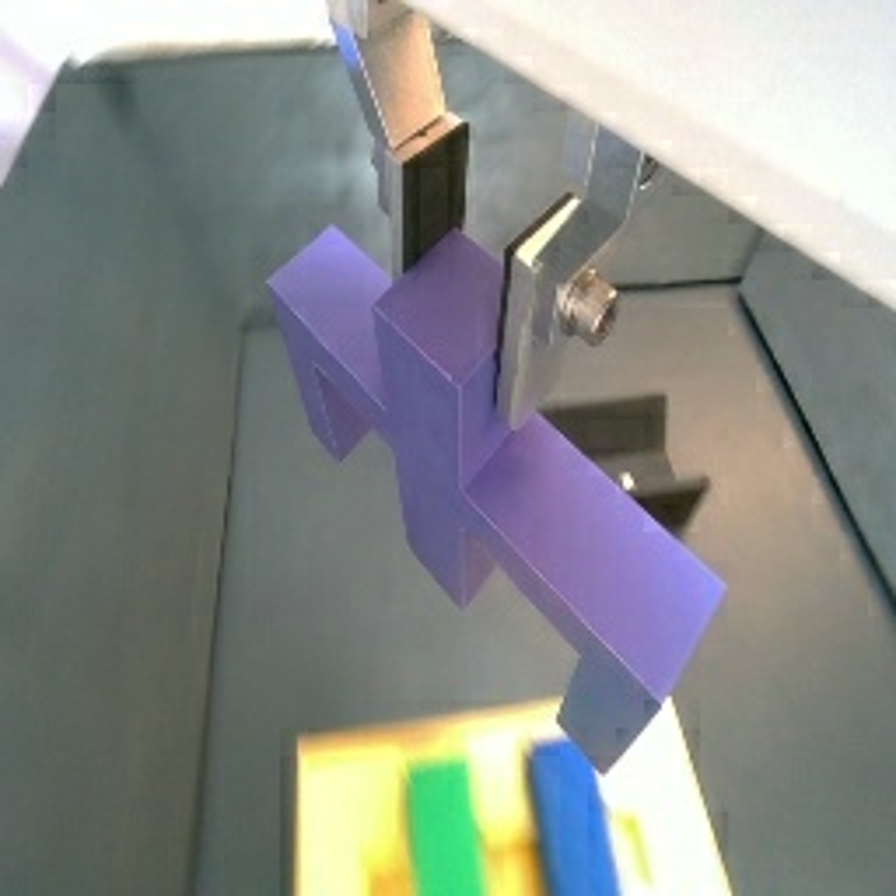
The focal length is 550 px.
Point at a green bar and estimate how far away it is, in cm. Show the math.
Pixel: (446, 852)
Endpoints: (409, 833), (475, 826)
Span in pixels = sqrt((475 - 409)^2 + (833 - 826)^2) = 66 px
Actual span: about 3.4 cm
Depth = focal length * actual span / span in pixels = 550 * 3.4 / 66 = 28.3 cm
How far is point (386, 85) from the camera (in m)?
0.132
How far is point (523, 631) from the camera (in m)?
0.420
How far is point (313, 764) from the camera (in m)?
0.322
